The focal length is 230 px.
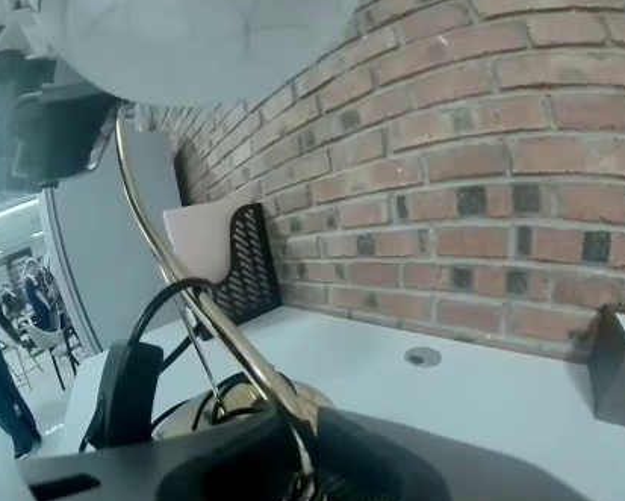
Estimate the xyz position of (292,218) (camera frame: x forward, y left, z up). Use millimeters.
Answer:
(565, 48, 78)

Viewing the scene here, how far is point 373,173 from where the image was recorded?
15.72 inches

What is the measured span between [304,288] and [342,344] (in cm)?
21.9

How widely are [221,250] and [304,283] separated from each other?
22.8 centimetres

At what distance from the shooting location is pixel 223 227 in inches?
22.26

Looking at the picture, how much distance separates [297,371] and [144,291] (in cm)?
75.5

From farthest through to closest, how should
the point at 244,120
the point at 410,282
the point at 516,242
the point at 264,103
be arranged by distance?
the point at 244,120, the point at 264,103, the point at 410,282, the point at 516,242

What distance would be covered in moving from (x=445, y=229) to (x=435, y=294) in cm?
11.0

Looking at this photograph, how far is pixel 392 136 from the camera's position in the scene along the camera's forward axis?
361 millimetres

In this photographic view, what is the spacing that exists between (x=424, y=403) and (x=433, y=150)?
0.353m

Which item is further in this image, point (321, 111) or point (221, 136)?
point (221, 136)

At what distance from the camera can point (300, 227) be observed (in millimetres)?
553

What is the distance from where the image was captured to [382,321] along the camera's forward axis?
17.31 inches

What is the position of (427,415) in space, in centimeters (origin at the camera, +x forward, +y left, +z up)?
(20.1, -13.6, -18.3)

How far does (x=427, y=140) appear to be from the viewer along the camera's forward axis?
0.324m

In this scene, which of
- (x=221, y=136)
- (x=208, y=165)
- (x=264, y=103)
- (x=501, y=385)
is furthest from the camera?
(x=208, y=165)

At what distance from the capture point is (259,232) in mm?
629

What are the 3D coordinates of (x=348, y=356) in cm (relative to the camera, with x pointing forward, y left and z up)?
(35.5, -6.3, -17.7)

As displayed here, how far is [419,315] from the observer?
1.251 ft

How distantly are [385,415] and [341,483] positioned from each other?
0.618 feet

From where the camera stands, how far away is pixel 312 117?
0.459 m

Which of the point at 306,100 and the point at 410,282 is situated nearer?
the point at 410,282

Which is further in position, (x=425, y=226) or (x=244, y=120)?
(x=244, y=120)
